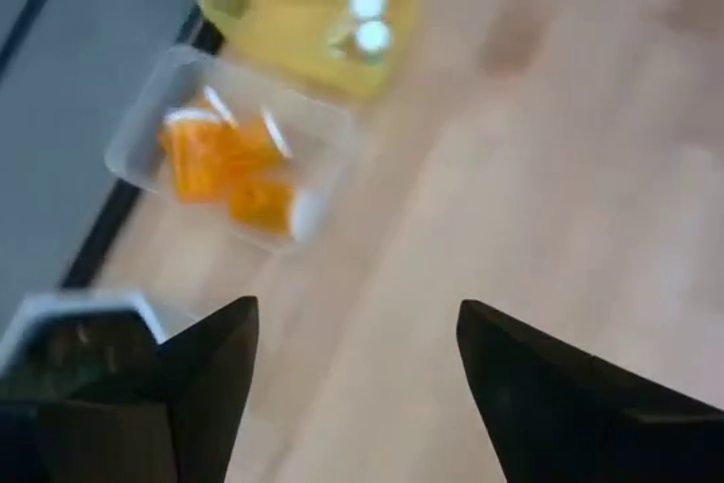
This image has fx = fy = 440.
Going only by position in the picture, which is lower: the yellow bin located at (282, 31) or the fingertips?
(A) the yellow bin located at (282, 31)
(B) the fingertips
B
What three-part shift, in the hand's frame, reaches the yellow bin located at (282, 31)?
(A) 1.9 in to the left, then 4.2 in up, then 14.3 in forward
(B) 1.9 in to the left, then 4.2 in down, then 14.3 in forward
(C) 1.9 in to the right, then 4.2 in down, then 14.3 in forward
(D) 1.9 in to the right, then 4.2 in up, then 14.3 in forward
A
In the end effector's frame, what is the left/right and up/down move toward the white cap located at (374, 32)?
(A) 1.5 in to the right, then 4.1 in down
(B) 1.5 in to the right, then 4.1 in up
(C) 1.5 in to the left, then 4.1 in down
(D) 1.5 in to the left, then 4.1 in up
B
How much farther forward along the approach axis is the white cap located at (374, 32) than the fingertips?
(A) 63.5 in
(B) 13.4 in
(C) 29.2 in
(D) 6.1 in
B
